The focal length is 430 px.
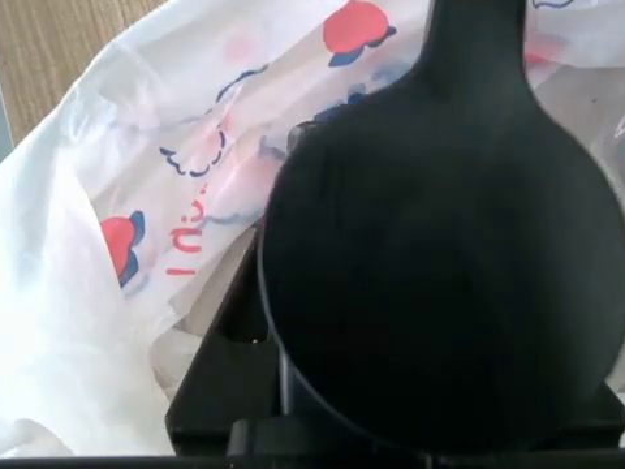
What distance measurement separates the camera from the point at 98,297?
130 mm

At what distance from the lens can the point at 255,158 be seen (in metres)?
0.195

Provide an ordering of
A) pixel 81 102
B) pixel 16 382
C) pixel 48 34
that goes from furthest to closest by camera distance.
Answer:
1. pixel 48 34
2. pixel 81 102
3. pixel 16 382

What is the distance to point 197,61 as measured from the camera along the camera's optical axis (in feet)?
0.452

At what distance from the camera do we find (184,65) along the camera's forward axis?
0.448 ft

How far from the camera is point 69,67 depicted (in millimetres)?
232

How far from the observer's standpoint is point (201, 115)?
5.99 inches

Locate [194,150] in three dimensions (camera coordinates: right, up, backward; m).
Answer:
(-0.046, 0.033, -0.167)

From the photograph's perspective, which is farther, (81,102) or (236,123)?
(236,123)

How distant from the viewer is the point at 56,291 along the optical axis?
0.122 m

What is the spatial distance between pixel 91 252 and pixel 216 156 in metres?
0.065

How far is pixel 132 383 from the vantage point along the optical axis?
12.1 centimetres

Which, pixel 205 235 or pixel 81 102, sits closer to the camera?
pixel 81 102

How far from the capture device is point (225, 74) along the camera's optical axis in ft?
0.475

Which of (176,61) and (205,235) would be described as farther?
(205,235)

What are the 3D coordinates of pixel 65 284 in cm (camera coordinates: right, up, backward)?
(-7.1, -1.5, -12.5)

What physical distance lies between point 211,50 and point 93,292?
0.277ft

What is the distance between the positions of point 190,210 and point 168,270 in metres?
0.026

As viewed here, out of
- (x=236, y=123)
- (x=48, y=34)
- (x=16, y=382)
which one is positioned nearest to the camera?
(x=16, y=382)

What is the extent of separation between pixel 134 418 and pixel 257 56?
4.64 inches

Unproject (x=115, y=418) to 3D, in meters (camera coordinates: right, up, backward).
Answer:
(-0.051, -0.047, -0.110)

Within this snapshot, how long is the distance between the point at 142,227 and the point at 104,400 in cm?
7.0
